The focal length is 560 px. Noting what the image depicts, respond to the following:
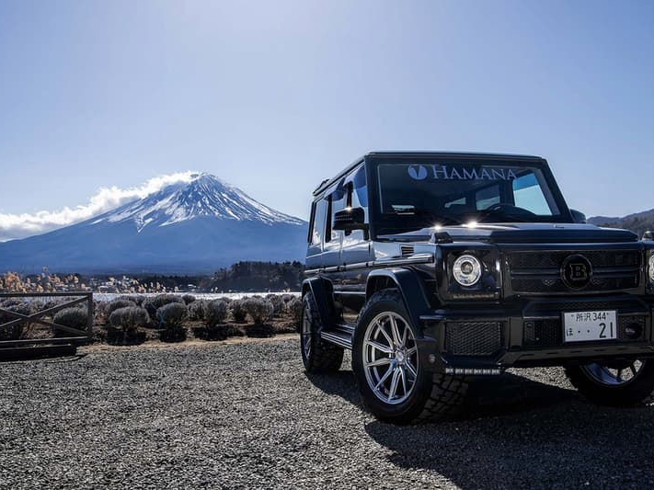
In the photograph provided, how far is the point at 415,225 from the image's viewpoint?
4.73 meters

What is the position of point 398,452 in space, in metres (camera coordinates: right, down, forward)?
(0.42, 1.23, 3.31)

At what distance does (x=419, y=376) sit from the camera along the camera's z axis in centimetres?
348

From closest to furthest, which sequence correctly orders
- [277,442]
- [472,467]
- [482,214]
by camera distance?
1. [472,467]
2. [277,442]
3. [482,214]

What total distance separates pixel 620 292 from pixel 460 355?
3.93 ft

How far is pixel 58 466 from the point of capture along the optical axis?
10.9 ft

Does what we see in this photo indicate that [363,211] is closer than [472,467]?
No

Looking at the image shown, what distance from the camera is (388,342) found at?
398 cm

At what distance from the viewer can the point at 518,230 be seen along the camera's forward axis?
364 cm

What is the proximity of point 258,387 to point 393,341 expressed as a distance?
230 cm

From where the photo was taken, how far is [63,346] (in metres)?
9.20

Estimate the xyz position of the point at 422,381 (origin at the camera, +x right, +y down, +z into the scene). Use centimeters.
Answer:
(59, 85, 346)

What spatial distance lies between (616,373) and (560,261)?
2.18 m

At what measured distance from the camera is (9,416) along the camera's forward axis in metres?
4.72

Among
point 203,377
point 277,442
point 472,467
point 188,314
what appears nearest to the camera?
point 472,467

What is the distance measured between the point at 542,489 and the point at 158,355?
7.37 metres

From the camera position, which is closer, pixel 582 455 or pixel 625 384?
pixel 582 455

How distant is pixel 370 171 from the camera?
16.5 feet

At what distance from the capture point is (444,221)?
15.6 ft

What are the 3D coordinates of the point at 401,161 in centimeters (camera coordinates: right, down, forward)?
(68, -77, 513)

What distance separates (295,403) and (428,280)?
6.31ft

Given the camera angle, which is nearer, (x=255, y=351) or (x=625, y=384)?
(x=625, y=384)

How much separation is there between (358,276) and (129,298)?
1520cm
